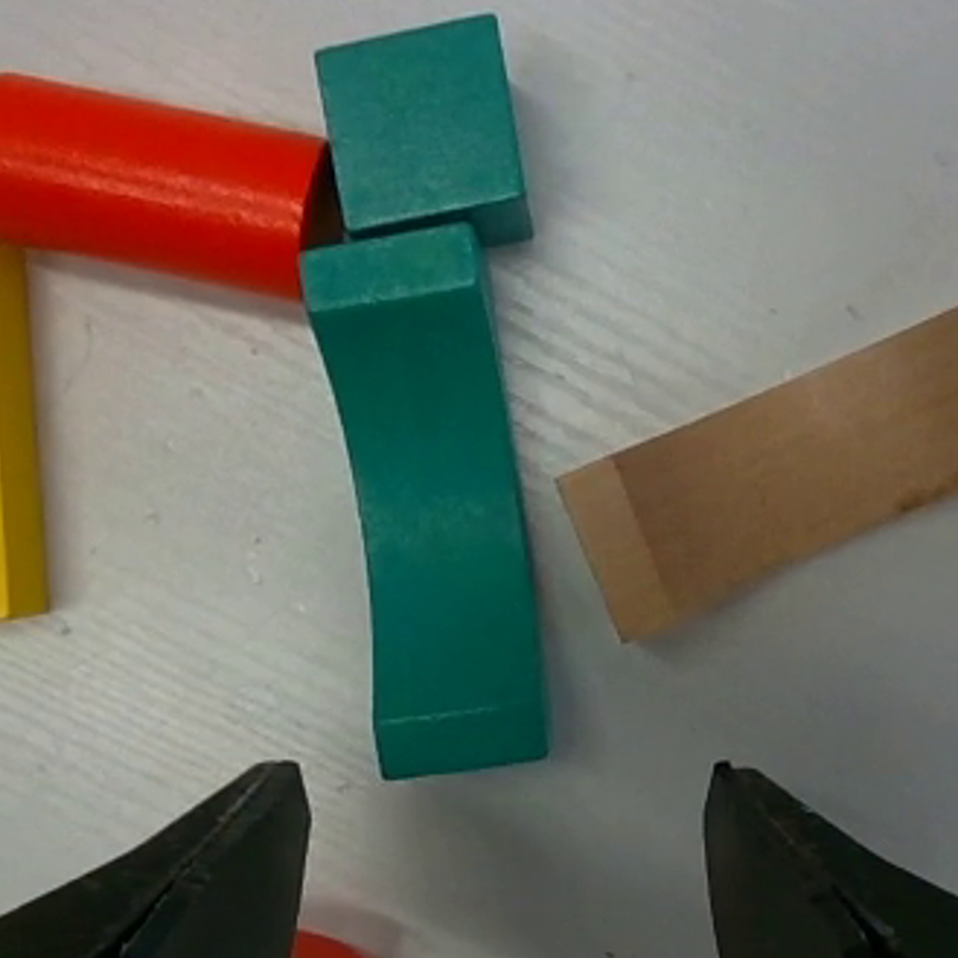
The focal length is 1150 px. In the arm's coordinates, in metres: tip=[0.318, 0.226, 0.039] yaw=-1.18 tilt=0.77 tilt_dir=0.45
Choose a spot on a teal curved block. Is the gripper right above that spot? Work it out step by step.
Teal curved block: at (397, 301)
Spot straight below the gripper: (507, 769)
Error right in the image ≈ -0.014 m
Error up in the image ≈ 0.064 m
Image right, in the arm's axes = (cos(yaw), sin(yaw)) = (cos(-1.18), sin(-1.18)) = (0.381, -0.925)
Image up, in the arm's axes = (-sin(yaw), cos(yaw)) = (0.925, 0.381)
Move = error right × image right + error up × image up = -0.014 × (0.381, -0.925) + 0.064 × (0.925, 0.381) = (0.054, 0.037) m
Target = tip + move = (0.318, 0.226) + (0.054, 0.037) = (0.372, 0.263) m
Distance to move = √(0.054² + 0.037²) = 0.065 m
Lined up (within 0.02 m)? 0.065 ≥ 0.02, so no
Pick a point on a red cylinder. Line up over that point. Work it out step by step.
Red cylinder: at (80, 170)
Spot straight below the gripper: (507, 769)
Error right in the image ≈ -0.059 m
Error up in the image ≈ 0.084 m
Image right, in the arm's axes = (cos(yaw), sin(yaw)) = (cos(-1.18), sin(-1.18)) = (0.381, -0.925)
Image up, in the arm's axes = (-sin(yaw), cos(yaw)) = (0.925, 0.381)
Move = error right × image right + error up × image up = -0.059 × (0.381, -0.925) + 0.084 × (0.925, 0.381) = (0.055, 0.087) m
Target = tip + move = (0.318, 0.226) + (0.055, 0.087) = (0.373, 0.313) m
Distance to move = √(0.055² + 0.087²) = 0.103 m
Lined up before the move (within 0.02 m)? 0.103 ≥ 0.02, so no
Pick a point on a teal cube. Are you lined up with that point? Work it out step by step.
Teal cube: at (414, 103)
Spot straight below the gripper: (507, 769)
Error right in the image ≈ -0.012 m
Error up in the image ≈ 0.090 m
Image right, in the arm's axes = (cos(yaw), sin(yaw)) = (cos(-1.18), sin(-1.18)) = (0.381, -0.925)
Image up, in the arm's axes = (-sin(yaw), cos(yaw)) = (0.925, 0.381)
Move = error right × image right + error up × image up = -0.012 × (0.381, -0.925) + 0.090 × (0.925, 0.381) = (0.079, 0.045) m
Target = tip + move = (0.318, 0.226) + (0.079, 0.045) = (0.397, 0.271) m
Distance to move = √(0.079² + 0.045²) = 0.091 m
Lined up (within 0.02 m)? 0.091 ≥ 0.02, so no
